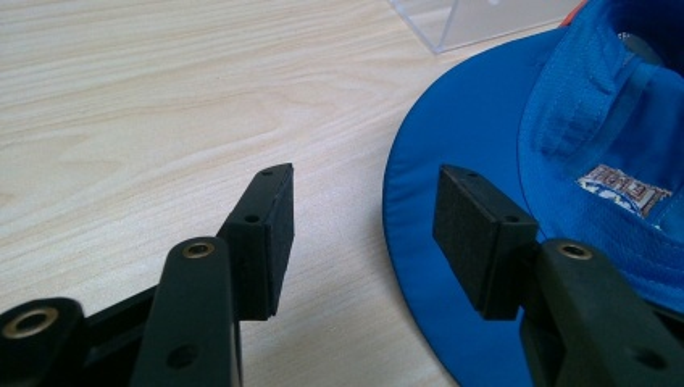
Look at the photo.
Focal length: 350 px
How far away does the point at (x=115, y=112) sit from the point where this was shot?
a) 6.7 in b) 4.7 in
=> a) 6.7 in
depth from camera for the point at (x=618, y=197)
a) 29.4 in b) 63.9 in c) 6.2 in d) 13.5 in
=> c) 6.2 in
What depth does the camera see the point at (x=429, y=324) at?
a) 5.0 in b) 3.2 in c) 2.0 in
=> a) 5.0 in
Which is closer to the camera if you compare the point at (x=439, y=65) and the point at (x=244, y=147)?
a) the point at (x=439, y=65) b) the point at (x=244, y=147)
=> b) the point at (x=244, y=147)
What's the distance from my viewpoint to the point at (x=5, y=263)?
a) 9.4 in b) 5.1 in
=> b) 5.1 in
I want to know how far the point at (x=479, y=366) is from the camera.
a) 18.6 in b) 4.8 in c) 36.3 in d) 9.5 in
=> b) 4.8 in
